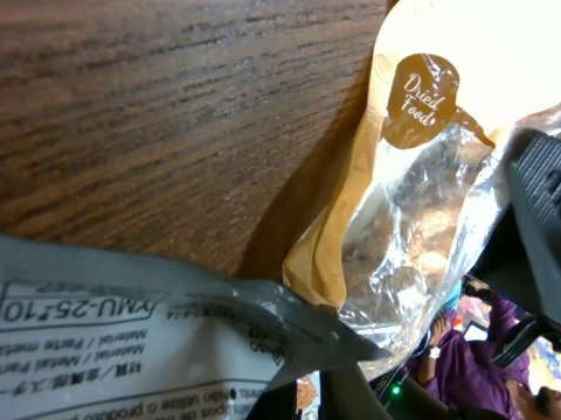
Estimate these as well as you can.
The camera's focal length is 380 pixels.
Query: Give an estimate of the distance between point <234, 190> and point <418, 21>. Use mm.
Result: Approximately 57 mm.
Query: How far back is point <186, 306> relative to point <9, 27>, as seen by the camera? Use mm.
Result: It's 36 mm deeper.
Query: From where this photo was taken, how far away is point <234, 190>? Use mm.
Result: 67 mm.
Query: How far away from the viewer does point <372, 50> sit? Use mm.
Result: Somewhere near 78 mm.
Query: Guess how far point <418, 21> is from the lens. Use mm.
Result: Roughly 83 mm from the viewpoint.
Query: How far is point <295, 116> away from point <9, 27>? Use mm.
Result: 44 mm or so.
